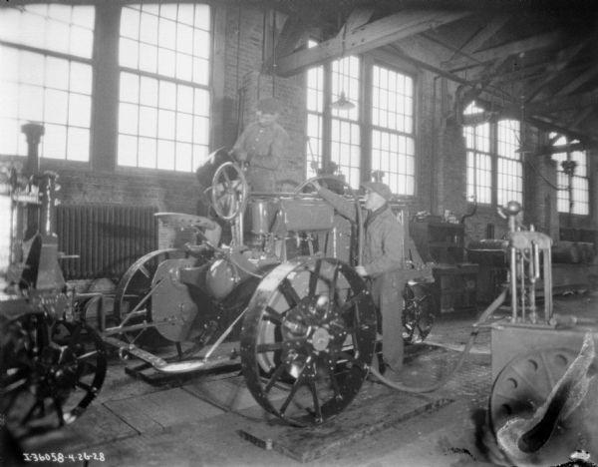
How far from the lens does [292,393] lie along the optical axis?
3.35 m

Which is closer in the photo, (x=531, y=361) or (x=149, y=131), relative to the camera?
(x=531, y=361)

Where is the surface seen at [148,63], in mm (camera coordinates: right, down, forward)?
(-2414, -2717, 8008)

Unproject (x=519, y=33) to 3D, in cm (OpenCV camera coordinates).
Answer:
(542, -491, 1230)

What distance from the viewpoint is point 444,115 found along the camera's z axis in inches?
499

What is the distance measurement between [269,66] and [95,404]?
6.66 meters

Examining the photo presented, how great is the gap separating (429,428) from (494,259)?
7.97 meters

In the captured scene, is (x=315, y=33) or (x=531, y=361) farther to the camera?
(x=315, y=33)

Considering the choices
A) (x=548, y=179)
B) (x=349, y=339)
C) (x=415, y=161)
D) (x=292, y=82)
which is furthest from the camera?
(x=548, y=179)

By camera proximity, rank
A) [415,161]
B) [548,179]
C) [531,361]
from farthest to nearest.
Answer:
[548,179], [415,161], [531,361]

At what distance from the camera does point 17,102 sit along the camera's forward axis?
22.4 feet

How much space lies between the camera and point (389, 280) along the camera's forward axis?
461cm

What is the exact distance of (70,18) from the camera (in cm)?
736

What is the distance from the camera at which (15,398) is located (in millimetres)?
3586

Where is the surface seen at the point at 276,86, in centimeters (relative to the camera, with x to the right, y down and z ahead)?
(-40, -265, 902)

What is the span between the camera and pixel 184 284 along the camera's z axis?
494cm

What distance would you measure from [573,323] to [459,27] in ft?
36.4

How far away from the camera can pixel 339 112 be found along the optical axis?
10.7 m

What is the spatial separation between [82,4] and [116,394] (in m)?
5.88

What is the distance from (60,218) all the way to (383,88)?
769 cm

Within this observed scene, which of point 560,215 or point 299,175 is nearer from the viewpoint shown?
point 299,175

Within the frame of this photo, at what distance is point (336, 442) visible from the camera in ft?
10.4

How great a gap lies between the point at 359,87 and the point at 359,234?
7.29 meters
